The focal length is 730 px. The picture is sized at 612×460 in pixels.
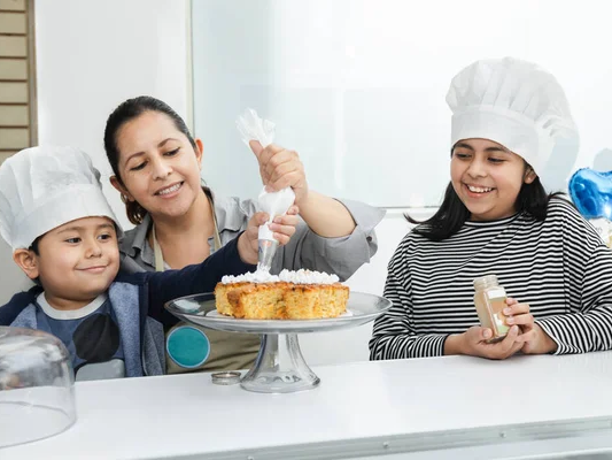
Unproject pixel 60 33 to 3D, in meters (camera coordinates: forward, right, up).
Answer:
(2.37, -0.80, 0.64)

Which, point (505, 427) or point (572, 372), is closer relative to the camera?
point (505, 427)

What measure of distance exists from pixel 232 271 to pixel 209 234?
408mm

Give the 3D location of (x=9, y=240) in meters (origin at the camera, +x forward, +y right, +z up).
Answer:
(1.34, -0.54, -0.02)

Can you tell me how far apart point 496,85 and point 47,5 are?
5.20 ft

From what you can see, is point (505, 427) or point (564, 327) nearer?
point (505, 427)

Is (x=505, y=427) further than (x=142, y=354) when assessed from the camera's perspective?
No

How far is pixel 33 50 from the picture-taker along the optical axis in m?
2.36

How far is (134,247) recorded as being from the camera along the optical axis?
1582 mm

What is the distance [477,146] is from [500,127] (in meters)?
0.06

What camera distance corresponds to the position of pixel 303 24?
2.68m

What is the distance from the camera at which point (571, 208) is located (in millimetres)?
1448

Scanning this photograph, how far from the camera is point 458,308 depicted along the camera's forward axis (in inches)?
56.3

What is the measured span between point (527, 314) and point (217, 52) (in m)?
1.77

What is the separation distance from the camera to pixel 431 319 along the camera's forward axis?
4.77ft

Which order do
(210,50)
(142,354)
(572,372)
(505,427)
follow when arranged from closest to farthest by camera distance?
1. (505,427)
2. (572,372)
3. (142,354)
4. (210,50)

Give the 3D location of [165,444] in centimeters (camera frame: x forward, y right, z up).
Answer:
(72, -14, -21)

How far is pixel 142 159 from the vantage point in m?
1.55

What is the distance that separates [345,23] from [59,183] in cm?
170

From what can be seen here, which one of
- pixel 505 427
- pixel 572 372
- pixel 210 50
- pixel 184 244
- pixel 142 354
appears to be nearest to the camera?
pixel 505 427

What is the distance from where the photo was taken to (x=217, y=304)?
39.2 inches

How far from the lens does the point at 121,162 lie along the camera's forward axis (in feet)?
5.21

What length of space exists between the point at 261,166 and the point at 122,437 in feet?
1.73
